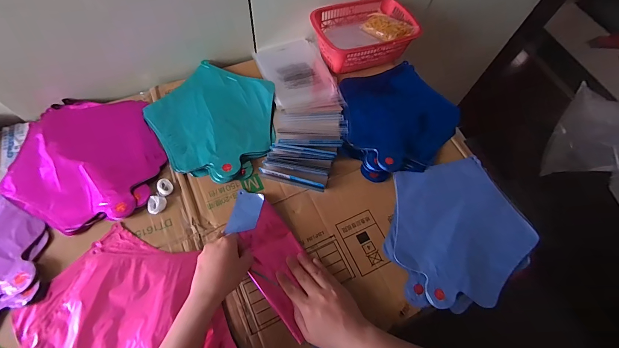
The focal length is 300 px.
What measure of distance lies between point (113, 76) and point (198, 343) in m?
0.509

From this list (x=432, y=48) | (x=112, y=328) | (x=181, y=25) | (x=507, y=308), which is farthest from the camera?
(x=507, y=308)

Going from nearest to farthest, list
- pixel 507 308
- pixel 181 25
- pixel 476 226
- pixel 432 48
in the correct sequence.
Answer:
pixel 476 226, pixel 181 25, pixel 432 48, pixel 507 308

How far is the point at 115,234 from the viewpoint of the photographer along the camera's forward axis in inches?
18.22

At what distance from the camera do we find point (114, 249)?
1.472 ft

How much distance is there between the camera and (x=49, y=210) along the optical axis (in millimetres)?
471

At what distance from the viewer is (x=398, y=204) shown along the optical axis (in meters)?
0.521

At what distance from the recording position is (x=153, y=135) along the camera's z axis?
542 millimetres

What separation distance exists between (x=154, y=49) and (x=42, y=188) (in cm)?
32.4

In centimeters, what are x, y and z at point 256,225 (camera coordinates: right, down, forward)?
(-8.4, 8.2, 47.4)

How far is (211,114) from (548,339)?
2242 millimetres

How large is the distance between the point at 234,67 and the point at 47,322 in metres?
0.554

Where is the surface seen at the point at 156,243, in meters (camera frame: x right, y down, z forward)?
(-0.239, 0.109, 0.464)

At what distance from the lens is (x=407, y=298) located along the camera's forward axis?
0.460m

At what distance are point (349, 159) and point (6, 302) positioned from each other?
1.797 ft

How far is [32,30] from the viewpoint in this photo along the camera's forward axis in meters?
0.466

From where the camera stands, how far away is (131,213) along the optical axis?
47.5 centimetres

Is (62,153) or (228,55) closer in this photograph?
(62,153)

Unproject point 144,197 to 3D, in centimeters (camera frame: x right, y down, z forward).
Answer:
(-26.8, 3.9, 48.4)

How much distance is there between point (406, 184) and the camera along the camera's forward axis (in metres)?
0.535

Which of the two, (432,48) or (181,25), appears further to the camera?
(432,48)

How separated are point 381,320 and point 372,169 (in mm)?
246

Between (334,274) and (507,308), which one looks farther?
(507,308)
